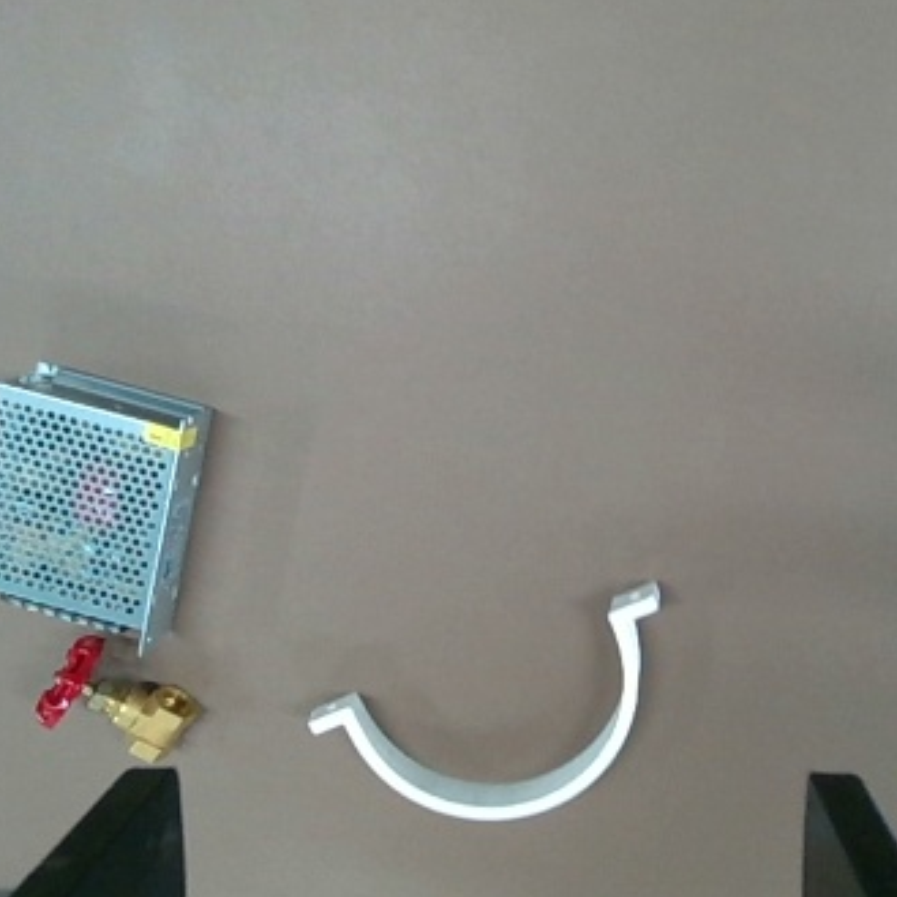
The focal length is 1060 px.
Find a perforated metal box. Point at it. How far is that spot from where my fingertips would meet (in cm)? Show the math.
Where the fingertips would meet: at (493, 831), depth ≈ 16.4 cm
Perforated metal box: at (94, 459), depth ≈ 52.8 cm
Ahead = object depth - fingertip depth = 52.8 - 16.4 = 36.4 cm
Right of the fingertips ≈ -22.3 cm
Down from the fingertips ≈ -4.8 cm
Straight-line distance = √(ahead² + right² + down²) = √(36.4² + (-22.3)² + (-4.8)²) = 43.0 cm
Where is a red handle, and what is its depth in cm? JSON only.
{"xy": [74, 677], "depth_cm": 54.5}
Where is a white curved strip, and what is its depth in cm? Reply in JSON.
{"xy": [445, 794], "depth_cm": 56.9}
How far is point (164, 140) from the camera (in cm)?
53.2
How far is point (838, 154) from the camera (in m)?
0.511
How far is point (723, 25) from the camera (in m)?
0.504
